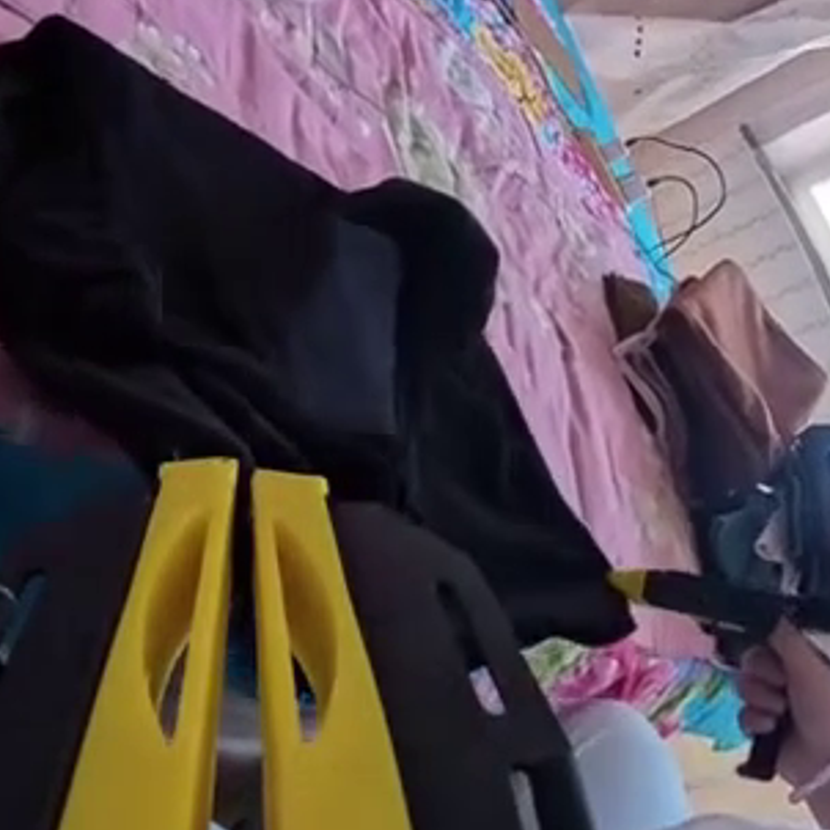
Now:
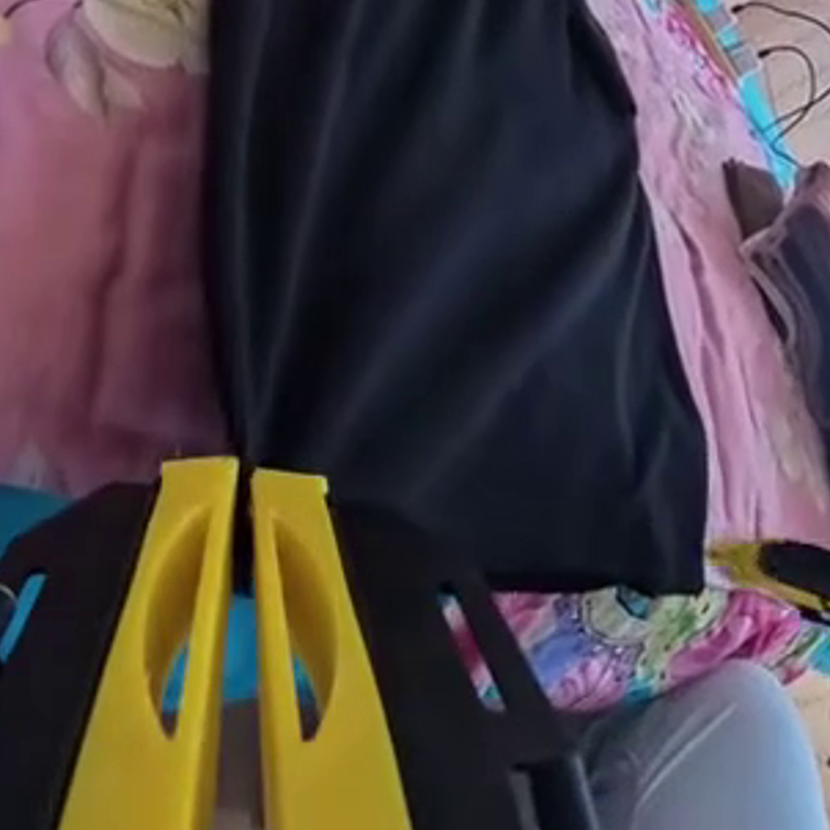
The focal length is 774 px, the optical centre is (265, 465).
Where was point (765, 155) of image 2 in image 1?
[646, 271]
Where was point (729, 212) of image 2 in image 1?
[606, 317]
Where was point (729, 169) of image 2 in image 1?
[609, 280]
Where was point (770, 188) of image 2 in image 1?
[647, 298]
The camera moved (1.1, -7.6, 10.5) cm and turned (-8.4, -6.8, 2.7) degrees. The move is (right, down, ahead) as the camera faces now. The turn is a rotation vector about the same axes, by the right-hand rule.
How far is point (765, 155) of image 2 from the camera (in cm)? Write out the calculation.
Match in image 1: (646, 271)
Lens distortion: too large to triangulate
Estimated depth ≈ 134.3 cm
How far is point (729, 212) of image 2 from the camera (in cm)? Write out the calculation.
Match in image 1: (606, 317)
Lens distortion: too large to triangulate
Estimated depth ≈ 102.7 cm
